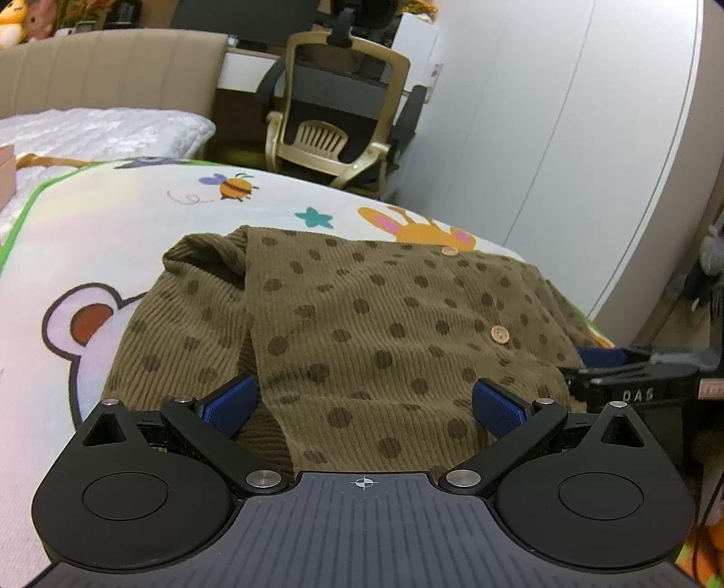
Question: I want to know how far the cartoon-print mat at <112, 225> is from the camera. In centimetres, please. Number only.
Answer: 22.3

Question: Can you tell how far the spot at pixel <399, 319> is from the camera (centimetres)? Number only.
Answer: 18.6

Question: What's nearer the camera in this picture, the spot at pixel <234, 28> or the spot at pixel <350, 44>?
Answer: spot at pixel <350, 44>

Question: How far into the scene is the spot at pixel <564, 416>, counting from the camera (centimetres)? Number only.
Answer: 8.0

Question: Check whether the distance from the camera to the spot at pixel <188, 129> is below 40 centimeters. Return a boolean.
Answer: false

